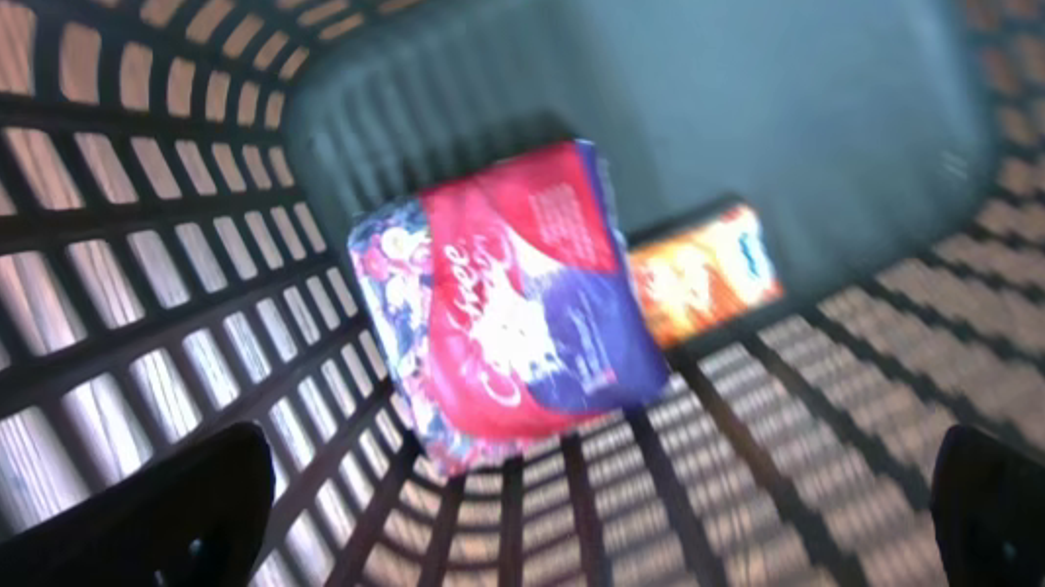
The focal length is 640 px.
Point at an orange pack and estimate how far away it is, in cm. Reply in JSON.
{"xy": [705, 274], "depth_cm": 33.2}
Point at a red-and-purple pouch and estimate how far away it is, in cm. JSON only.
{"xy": [503, 314], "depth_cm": 28.6}
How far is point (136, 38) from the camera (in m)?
0.209
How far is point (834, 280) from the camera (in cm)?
35.4
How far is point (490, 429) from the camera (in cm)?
28.5
